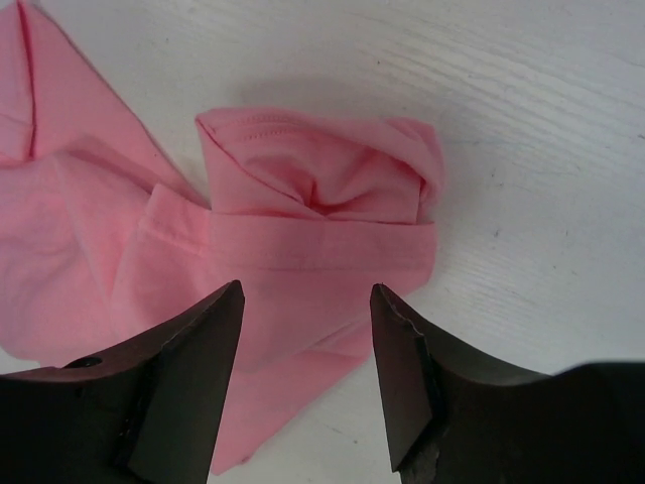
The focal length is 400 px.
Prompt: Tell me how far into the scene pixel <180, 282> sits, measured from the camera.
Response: Roughly 20.3 cm.

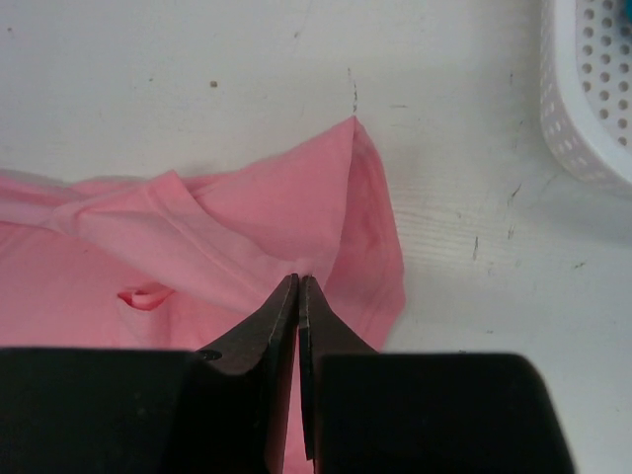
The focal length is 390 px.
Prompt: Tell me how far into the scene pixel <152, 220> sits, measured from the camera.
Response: Roughly 29.1 cm.

